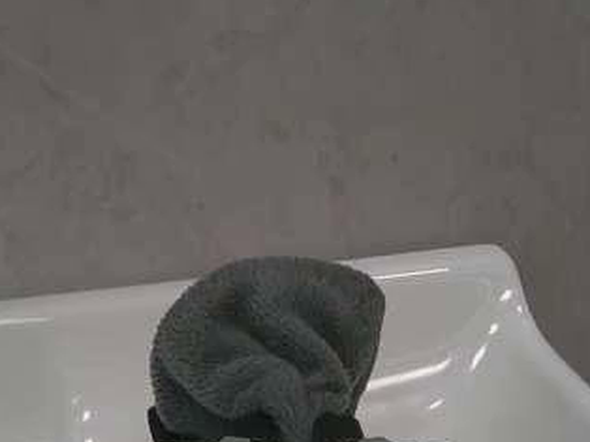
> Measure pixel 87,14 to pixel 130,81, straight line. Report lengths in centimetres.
3.4 centimetres
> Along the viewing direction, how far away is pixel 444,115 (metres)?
0.360 metres
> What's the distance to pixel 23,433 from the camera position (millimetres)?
333 millimetres
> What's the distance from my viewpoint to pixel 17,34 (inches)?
12.4 inches
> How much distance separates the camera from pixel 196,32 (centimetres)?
32.8 centimetres
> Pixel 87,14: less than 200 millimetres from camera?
no
